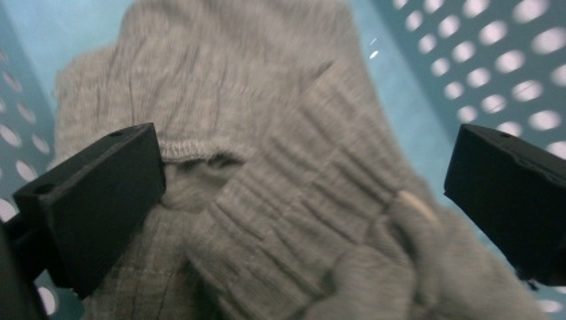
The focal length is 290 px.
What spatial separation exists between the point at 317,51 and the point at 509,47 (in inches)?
3.34

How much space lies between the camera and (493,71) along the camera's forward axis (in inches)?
5.34

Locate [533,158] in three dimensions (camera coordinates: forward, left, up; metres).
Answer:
(0.067, -0.058, 0.001)

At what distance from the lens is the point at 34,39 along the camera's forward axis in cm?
14.6

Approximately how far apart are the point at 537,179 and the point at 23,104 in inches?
7.34

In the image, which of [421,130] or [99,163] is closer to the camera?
[99,163]

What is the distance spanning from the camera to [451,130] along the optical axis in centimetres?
17.0

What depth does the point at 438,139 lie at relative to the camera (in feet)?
0.58

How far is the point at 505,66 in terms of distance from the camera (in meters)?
0.13

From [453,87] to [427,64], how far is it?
2.0 cm

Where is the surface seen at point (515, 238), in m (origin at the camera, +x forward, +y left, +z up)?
(0.067, -0.055, -0.018)

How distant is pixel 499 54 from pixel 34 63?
22.3 centimetres

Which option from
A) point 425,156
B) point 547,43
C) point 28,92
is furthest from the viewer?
point 425,156

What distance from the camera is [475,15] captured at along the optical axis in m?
0.13

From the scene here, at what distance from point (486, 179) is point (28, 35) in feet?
0.68

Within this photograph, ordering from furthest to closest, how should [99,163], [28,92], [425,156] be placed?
[425,156]
[28,92]
[99,163]

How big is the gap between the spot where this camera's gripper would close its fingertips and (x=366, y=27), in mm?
117

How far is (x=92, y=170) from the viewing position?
0.202ft

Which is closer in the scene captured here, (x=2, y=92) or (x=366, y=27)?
(x=2, y=92)

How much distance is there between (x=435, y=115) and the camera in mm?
175

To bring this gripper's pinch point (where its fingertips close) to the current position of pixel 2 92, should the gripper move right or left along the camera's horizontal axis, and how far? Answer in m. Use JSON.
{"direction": "left", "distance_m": 0.123}

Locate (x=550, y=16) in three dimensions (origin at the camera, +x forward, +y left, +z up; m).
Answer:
(0.110, -0.102, 0.055)

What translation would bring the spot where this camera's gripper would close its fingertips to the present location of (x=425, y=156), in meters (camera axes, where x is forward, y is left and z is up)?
(0.064, -0.080, -0.003)

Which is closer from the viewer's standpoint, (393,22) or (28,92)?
(28,92)

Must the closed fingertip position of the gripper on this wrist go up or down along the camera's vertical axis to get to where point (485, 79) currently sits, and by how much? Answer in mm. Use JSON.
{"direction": "up", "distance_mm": 35}

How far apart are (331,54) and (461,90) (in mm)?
72

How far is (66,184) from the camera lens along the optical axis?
0.183ft
